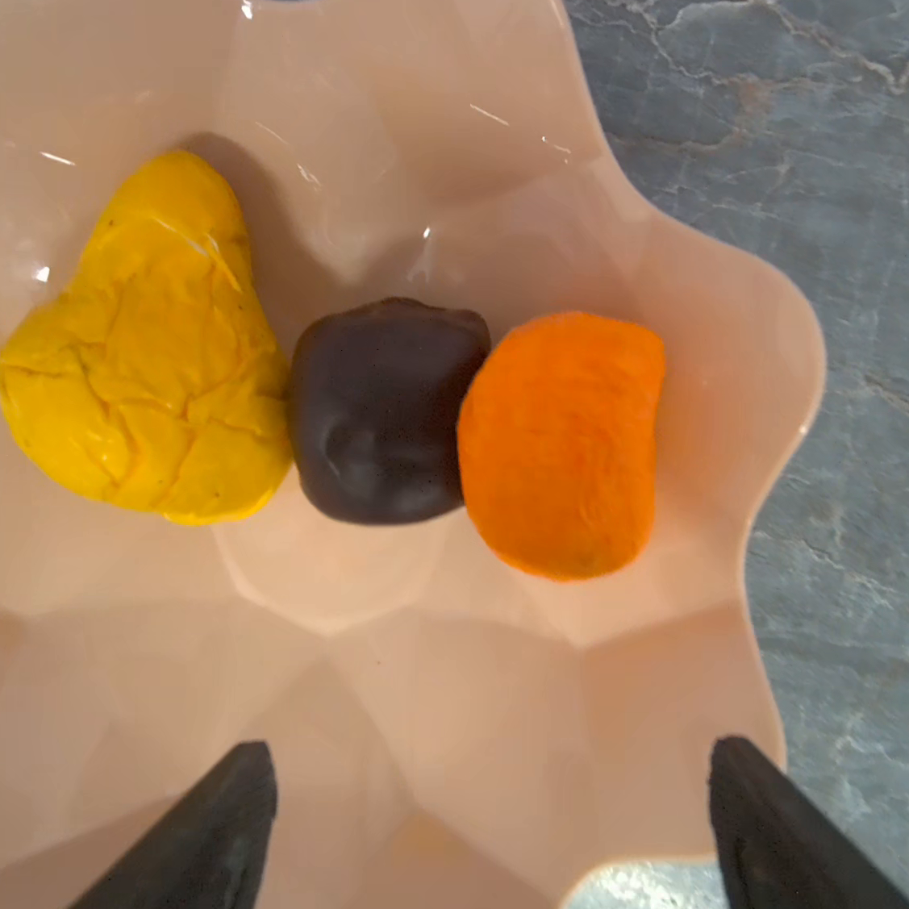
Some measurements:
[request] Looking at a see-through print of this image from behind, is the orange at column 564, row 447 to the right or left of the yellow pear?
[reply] Left
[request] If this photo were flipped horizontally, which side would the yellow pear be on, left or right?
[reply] Right
